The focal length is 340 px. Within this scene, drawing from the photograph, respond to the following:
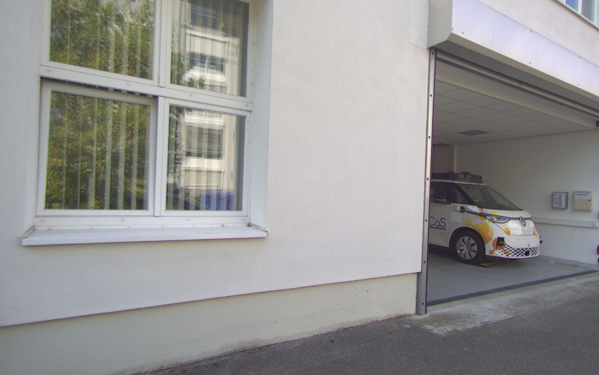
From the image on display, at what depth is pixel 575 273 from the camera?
265 inches

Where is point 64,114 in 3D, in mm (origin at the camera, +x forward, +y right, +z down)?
(7004, -4844, -1448)

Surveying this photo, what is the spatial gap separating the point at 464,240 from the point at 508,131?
11.3 ft

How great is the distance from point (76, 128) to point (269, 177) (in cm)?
599

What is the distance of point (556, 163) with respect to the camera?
27.4ft

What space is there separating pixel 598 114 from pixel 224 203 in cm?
811

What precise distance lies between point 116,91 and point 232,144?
3.91 ft

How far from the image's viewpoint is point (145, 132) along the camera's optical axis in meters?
3.05

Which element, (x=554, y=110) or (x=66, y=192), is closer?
(x=66, y=192)

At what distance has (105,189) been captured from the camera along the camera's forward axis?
2905 mm

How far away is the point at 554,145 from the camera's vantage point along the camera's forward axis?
8.44m

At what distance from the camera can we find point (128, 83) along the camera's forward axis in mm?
3080

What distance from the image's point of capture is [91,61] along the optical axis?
2.78 m

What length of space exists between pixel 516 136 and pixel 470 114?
9.42 feet

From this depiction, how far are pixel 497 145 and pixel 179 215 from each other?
30.8ft

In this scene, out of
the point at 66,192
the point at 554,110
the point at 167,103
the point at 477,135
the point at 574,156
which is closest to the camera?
the point at 66,192

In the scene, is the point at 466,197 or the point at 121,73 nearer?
the point at 121,73

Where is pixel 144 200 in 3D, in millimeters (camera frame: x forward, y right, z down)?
(3011, -1380, 110)

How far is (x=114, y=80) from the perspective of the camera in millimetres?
2992

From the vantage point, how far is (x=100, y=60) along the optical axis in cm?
280

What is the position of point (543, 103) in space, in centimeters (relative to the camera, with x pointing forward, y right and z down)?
(666, 471, -155)

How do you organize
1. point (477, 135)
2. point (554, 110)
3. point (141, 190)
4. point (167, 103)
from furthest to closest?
point (477, 135), point (554, 110), point (167, 103), point (141, 190)
